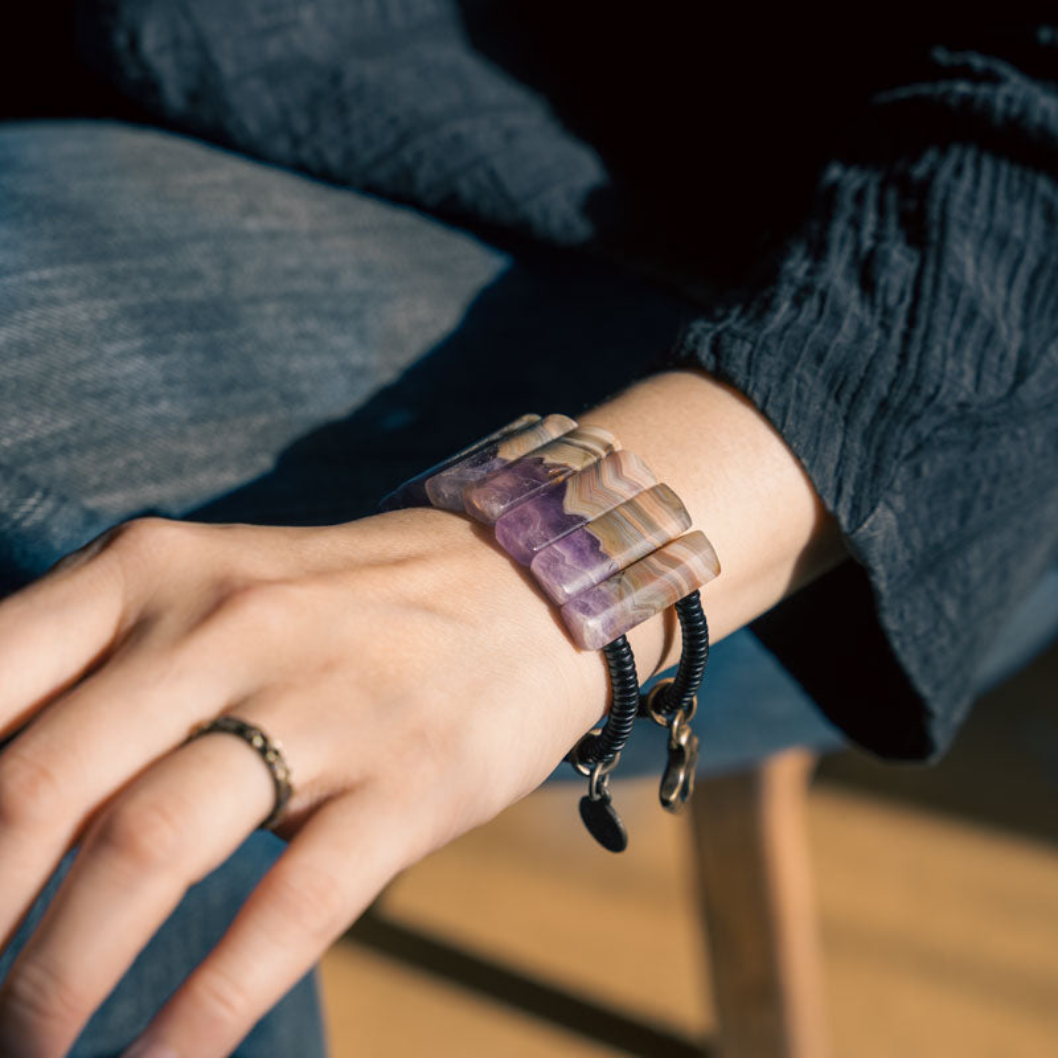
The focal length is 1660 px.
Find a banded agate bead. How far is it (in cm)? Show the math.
Position in the image: (609, 542)
Endpoints: (537, 581), (681, 504)
Apparent span = √((681 - 537)² + (581 - 504)²) = 163 px
Physical span ≈ 2.9 cm
Depth = focal length · physical span / apparent span = 1660 · 2.9 / 163 = 29.5 cm
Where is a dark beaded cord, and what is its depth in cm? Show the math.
Position in the image: (618, 706)
Endpoints: (602, 762), (627, 638)
Apparent span = √((627 - 602)² + (762 - 638)²) = 126 px
Physical span ≈ 2.3 cm
Depth = focal length · physical span / apparent span = 1660 · 2.3 / 126 = 30.3 cm
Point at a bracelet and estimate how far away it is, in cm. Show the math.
Position in the image: (594, 574)
Endpoints: (523, 415), (689, 796)
Apparent span = √((689 - 523)² + (796 - 415)²) = 416 px
Physical span ≈ 7.4 cm
Depth = focal length · physical span / apparent span = 1660 · 7.4 / 416 = 29.5 cm
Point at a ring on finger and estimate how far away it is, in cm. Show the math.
Position in the image: (265, 754)
Endpoints: (222, 717), (288, 799)
Apparent span = √((288 - 222)² + (799 - 717)²) = 105 px
Physical span ≈ 1.6 cm
Depth = focal length · physical span / apparent span = 1660 · 1.6 / 105 = 25.3 cm
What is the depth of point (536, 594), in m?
0.291
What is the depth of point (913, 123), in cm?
37.6
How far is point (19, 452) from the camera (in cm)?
33.3
